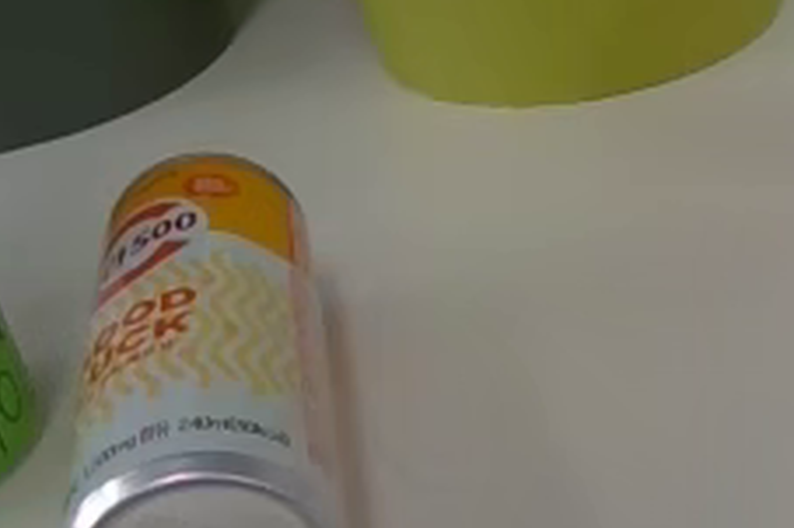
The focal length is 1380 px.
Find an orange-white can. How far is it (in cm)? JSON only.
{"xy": [201, 480], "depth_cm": 23.9}
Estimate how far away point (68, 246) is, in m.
0.43
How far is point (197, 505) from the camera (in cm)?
24.1
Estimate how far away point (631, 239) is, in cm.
38.6
